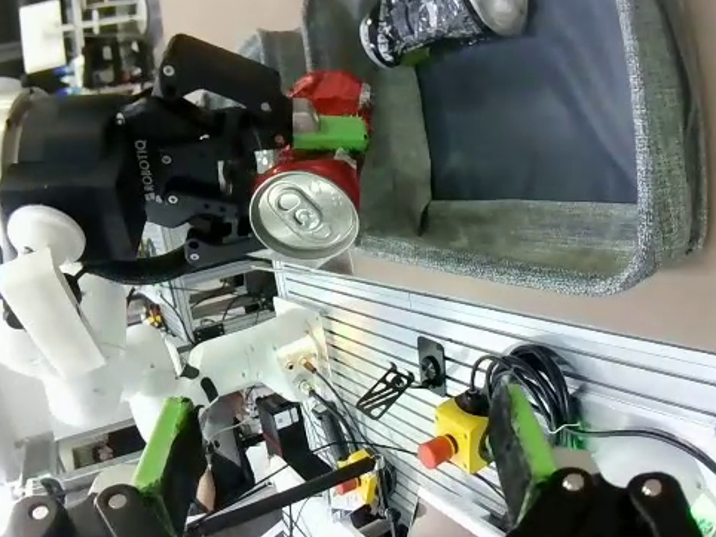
Tell me the distance from the viewpoint to the black can @ (441, 9). Answer: I'd say 32.3 cm.
What is the Euclidean distance between the black can @ (441, 9) and point (698, 395)? Answer: That's roughly 38.9 cm.
Find the distance between the held red can @ (308, 212) and the camera. Answer: Somewhere near 25.0 cm.
